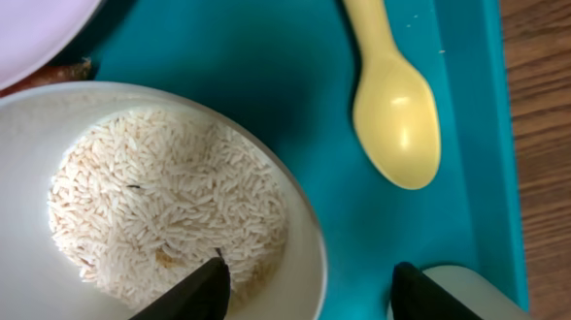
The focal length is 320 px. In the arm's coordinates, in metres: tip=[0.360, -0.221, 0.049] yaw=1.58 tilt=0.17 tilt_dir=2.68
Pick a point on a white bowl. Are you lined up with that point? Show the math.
White bowl: at (23, 124)
Going straight down, the gripper lands at: (303, 229)
Offset right in the image: about -0.085 m
Offset up in the image: about 0.044 m
Image right, in the arm's axes = (cos(yaw), sin(yaw)) = (cos(1.58), sin(1.58)) = (-0.009, 1.000)
Image up, in the arm's axes = (-sin(yaw), cos(yaw)) = (-1.000, -0.009)
Move = offset right * image right + offset up * image up = -0.085 * (-0.009, 1.000) + 0.044 * (-1.000, -0.009) = (-0.043, -0.085) m
Target = tip + move = (0.360, -0.221) + (-0.043, -0.085) = (0.317, -0.306) m
Distance to move = sqrt((-0.043)^2 + (-0.085)^2) = 0.095 m
Lined up (within 0.02 m)? 0.095 >= 0.02, so no
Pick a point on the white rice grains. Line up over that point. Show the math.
White rice grains: at (166, 211)
Going straight down, the gripper lands at: (303, 229)
Offset right in the image: about -0.053 m
Offset up in the image: about 0.005 m
Image right, in the arm's axes = (cos(yaw), sin(yaw)) = (cos(1.58), sin(1.58)) = (-0.009, 1.000)
Image up, in the arm's axes = (-sin(yaw), cos(yaw)) = (-1.000, -0.009)
Move = offset right * image right + offset up * image up = -0.053 * (-0.009, 1.000) + 0.005 * (-1.000, -0.009) = (-0.005, -0.053) m
Target = tip + move = (0.360, -0.221) + (-0.005, -0.053) = (0.355, -0.274) m
Distance to move = sqrt((-0.005)^2 + (-0.053)^2) = 0.053 m
Already lined up (within 0.02 m)? 0.053 >= 0.02, so no
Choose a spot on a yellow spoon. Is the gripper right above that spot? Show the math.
Yellow spoon: at (394, 114)
Going straight down, the gripper lands at: (303, 229)
Offset right in the image: about 0.036 m
Offset up in the image: about 0.043 m
Image right, in the arm's axes = (cos(yaw), sin(yaw)) = (cos(1.58), sin(1.58)) = (-0.009, 1.000)
Image up, in the arm's axes = (-sin(yaw), cos(yaw)) = (-1.000, -0.009)
Move = offset right * image right + offset up * image up = 0.036 * (-0.009, 1.000) + 0.043 * (-1.000, -0.009) = (-0.043, 0.036) m
Target = tip + move = (0.360, -0.221) + (-0.043, 0.036) = (0.317, -0.185) m
Distance to move = sqrt((-0.043)^2 + 0.036^2) = 0.056 m
Lined up (within 0.02 m)? 0.056 >= 0.02, so no
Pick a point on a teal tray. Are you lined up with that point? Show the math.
Teal tray: at (243, 47)
Going straight down, the gripper lands at: (303, 229)
Offset right in the image: about -0.022 m
Offset up in the image: about 0.067 m
Image right, in the arm's axes = (cos(yaw), sin(yaw)) = (cos(1.58), sin(1.58)) = (-0.009, 1.000)
Image up, in the arm's axes = (-sin(yaw), cos(yaw)) = (-1.000, -0.009)
Move = offset right * image right + offset up * image up = -0.022 * (-0.009, 1.000) + 0.067 * (-1.000, -0.009) = (-0.067, -0.023) m
Target = tip + move = (0.360, -0.221) + (-0.067, -0.023) = (0.293, -0.244) m
Distance to move = sqrt((-0.067)^2 + (-0.023)^2) = 0.071 m
Lined up (within 0.02 m)? 0.071 >= 0.02, so no
